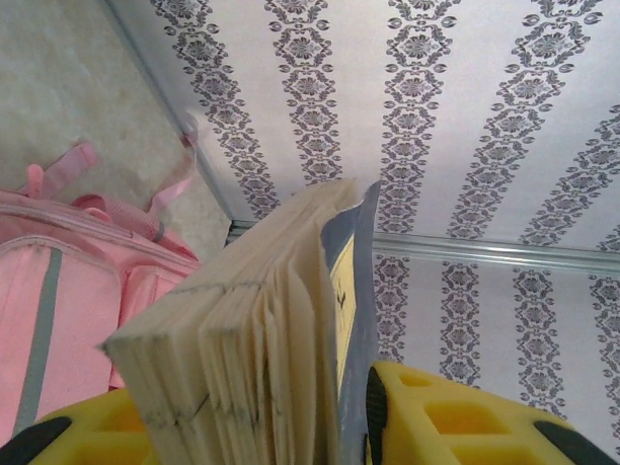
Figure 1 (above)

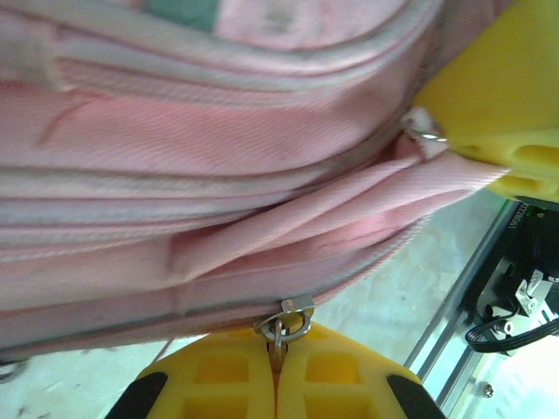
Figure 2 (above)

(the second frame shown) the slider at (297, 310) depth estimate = 79 millimeters
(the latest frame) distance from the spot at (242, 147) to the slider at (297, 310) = 39 millimeters
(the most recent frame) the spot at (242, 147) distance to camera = 73 millimeters
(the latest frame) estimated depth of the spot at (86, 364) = 149 millimeters
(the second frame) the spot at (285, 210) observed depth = 74 millimeters
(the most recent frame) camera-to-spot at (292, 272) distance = 81 millimeters
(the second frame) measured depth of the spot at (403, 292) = 231 millimeters
